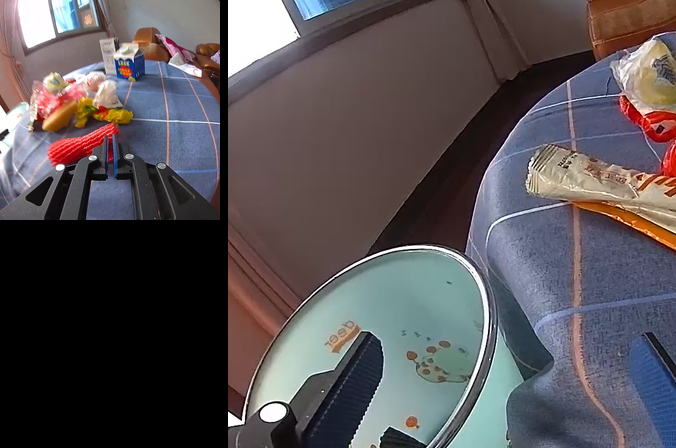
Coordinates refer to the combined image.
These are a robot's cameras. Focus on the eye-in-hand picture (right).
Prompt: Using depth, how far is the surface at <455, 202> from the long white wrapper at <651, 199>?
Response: approximately 1.549 m

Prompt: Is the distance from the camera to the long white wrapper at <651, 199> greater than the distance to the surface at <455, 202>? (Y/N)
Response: N

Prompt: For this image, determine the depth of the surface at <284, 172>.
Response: approximately 1.186 m

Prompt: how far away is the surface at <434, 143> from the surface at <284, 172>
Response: approximately 0.879 m

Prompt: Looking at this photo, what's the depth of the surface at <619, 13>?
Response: approximately 0.979 m

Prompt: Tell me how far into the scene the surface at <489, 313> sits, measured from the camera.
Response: approximately 0.210 m

